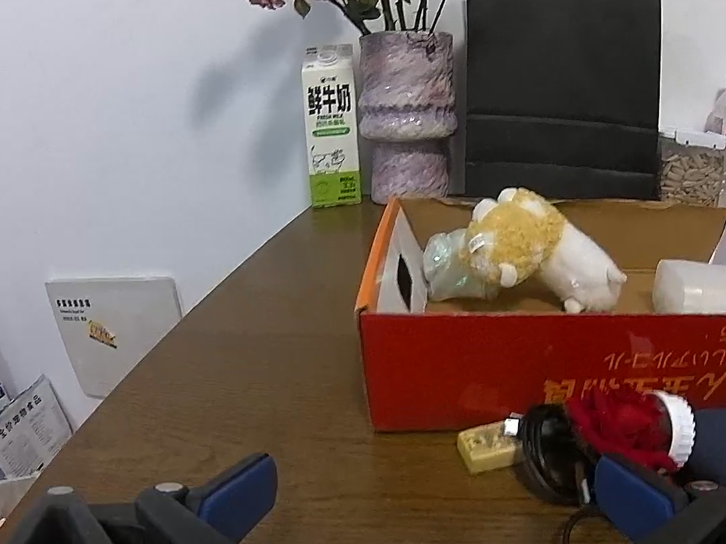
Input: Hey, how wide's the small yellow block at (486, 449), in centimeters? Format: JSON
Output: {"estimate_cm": 2.9}
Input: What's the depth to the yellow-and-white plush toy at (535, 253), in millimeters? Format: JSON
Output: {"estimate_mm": 346}
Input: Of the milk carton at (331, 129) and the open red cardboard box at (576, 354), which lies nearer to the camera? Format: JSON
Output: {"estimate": "open red cardboard box"}
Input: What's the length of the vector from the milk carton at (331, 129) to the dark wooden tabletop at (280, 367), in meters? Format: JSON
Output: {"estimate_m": 0.443}
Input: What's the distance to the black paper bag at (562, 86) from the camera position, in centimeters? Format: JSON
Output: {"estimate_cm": 57.6}
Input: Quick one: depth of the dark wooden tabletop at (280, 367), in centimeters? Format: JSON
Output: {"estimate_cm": 32.8}
